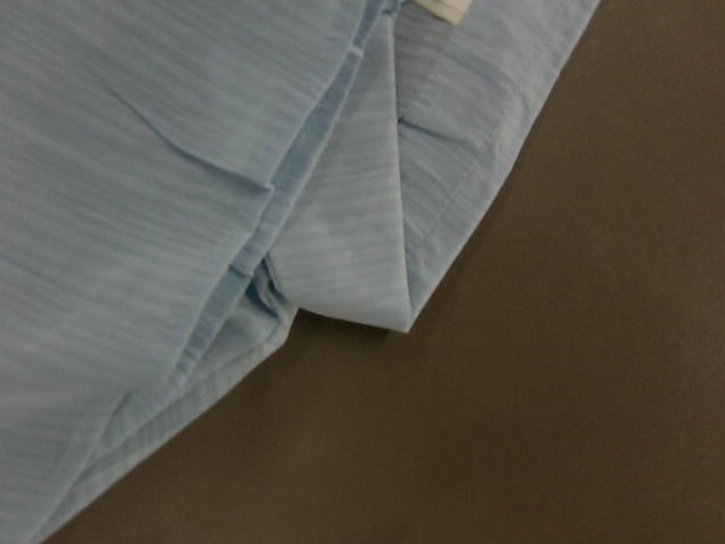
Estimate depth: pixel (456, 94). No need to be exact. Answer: 7 inches
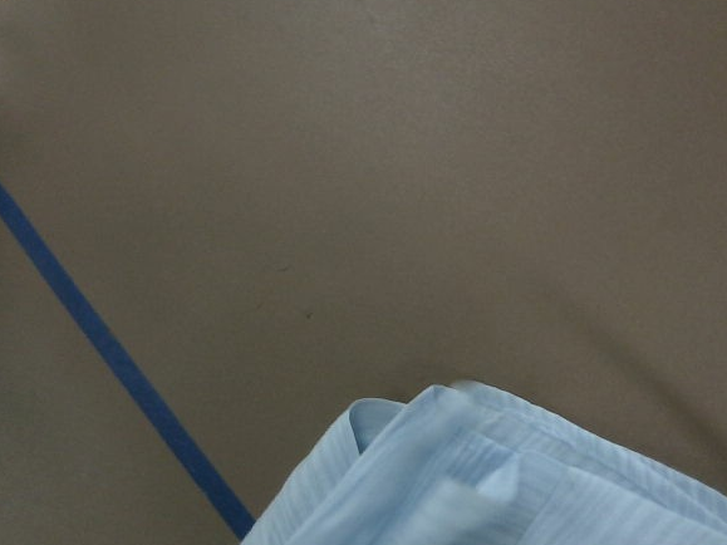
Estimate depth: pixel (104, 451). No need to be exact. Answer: 10 inches
